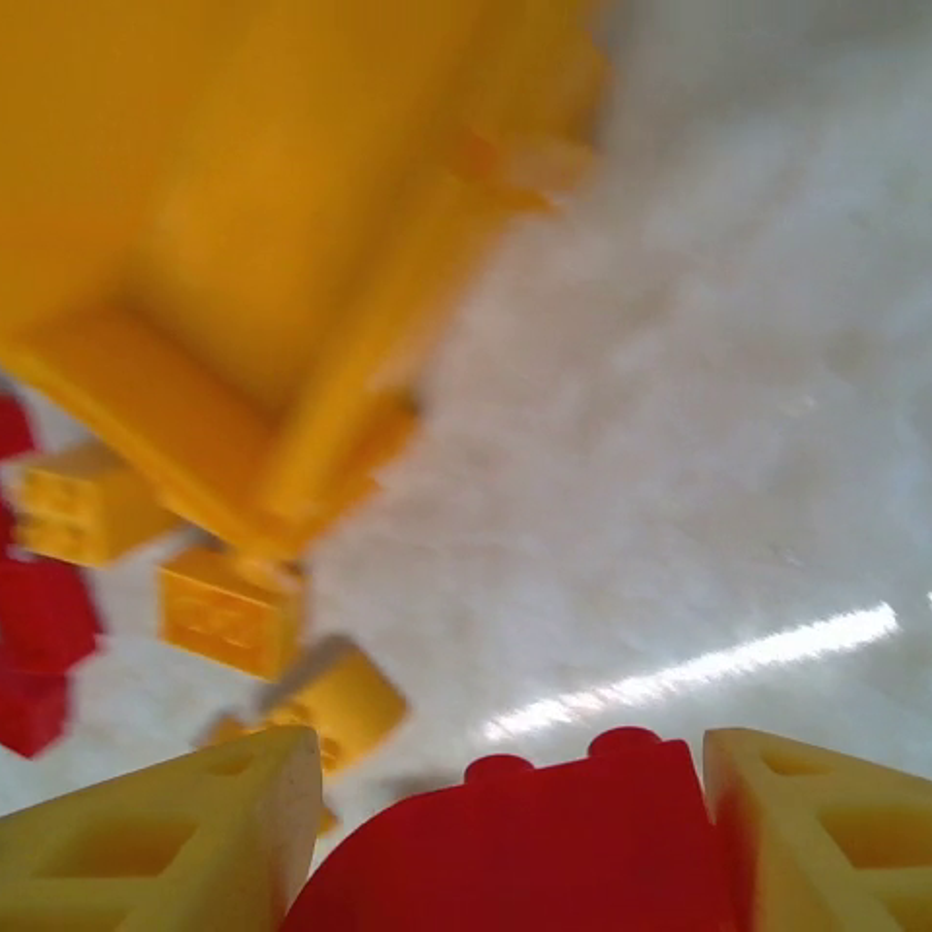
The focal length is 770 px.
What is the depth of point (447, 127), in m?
0.202
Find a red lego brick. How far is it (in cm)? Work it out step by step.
Position in the image: (521, 847)
Edges: (358, 830), (713, 830)
Apparent span = 713 - 358 = 355 px
Real span: about 4.0 cm
Distance from the camera = focal length * real span / apparent span = 770 * 4.0 / 355 = 8.7 cm
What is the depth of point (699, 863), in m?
0.076
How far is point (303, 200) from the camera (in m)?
0.221
